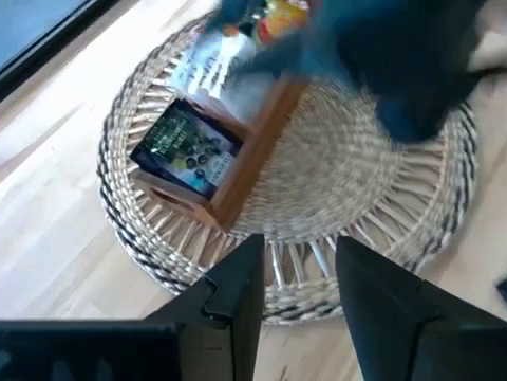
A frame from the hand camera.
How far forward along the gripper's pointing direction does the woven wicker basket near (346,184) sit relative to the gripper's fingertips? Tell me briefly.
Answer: Estimated 8.1 inches.
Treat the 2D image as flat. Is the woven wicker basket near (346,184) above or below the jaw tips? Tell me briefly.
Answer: In the 2D image, the woven wicker basket near (346,184) is above the jaw tips.
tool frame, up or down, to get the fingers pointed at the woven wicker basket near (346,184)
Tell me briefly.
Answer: Go down.
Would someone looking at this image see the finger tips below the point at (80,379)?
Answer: No.
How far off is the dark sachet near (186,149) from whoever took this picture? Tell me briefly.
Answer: 11.2 inches, roughly.
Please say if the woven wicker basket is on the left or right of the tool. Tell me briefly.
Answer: Going by the photo, right.
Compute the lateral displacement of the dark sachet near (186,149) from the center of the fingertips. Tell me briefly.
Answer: 3.4 inches left, approximately.
